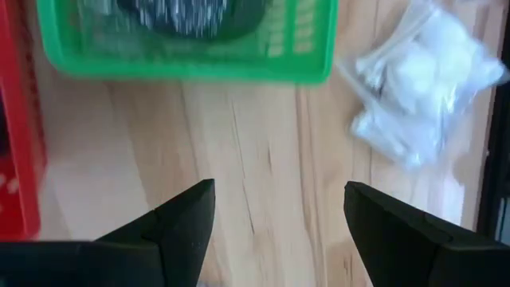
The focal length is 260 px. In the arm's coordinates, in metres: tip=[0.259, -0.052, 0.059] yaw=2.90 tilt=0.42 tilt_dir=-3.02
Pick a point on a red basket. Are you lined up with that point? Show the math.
Red basket: at (21, 164)
Where the gripper would land: (229, 150)
Offset right in the picture ≈ -0.091 m
Offset up in the picture ≈ 0.016 m, after correcting for the viewing angle (in raw pixels, the point is below the landing spot)
Picture right, in the arm's axes = (cos(yaw), sin(yaw)) = (cos(2.90), sin(2.90)) = (-0.971, 0.239)
Picture up, in the arm's axes = (-sin(yaw), cos(yaw)) = (-0.239, -0.971)
Move = offset right × picture right + offset up × picture up = -0.091 × (-0.971, 0.239) + 0.016 × (-0.239, -0.971) = (0.085, -0.037) m
New position = tip + move = (0.259, -0.052) + (0.085, -0.037) = (0.344, -0.089) m
Distance to move = √(0.085² + (-0.037)²) = 0.093 m
Lined up (within 0.02 m)? 0.093 ≥ 0.02, so no
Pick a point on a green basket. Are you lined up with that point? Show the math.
Green basket: at (284, 53)
Where the gripper would land: (229, 150)
Offset right in the picture ≈ 0.025 m
Offset up in the picture ≈ 0.061 m
Picture right, in the arm's axes = (cos(yaw), sin(yaw)) = (cos(2.90), sin(2.90)) = (-0.971, 0.239)
Picture up, in the arm's axes = (-sin(yaw), cos(yaw)) = (-0.239, -0.971)
Move = offset right × picture right + offset up × picture up = 0.025 × (-0.971, 0.239) + 0.061 × (-0.239, -0.971) = (-0.039, -0.053) m
New position = tip + move = (0.259, -0.052) + (-0.039, -0.053) = (0.220, -0.105) m
Distance to move = √((-0.039)² + (-0.053)²) = 0.066 m
Lined up (within 0.02 m)? 0.066 ≥ 0.02, so no
